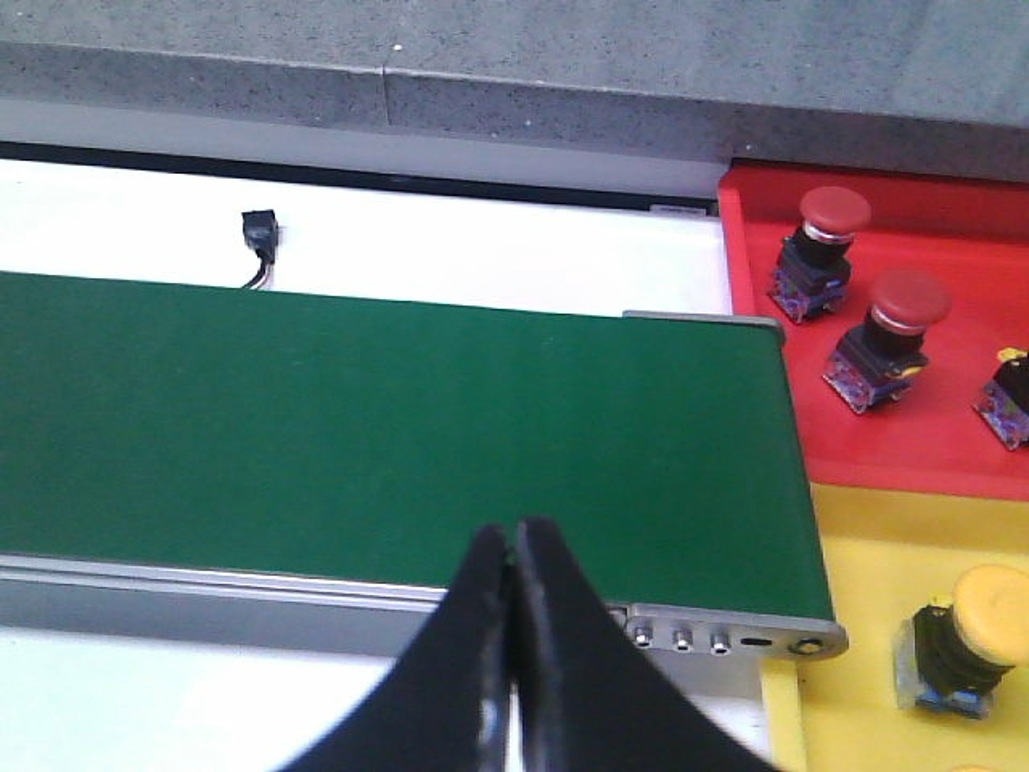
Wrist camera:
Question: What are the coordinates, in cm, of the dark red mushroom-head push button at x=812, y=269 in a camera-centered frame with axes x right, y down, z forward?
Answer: 17.4, -5.6, 45.5

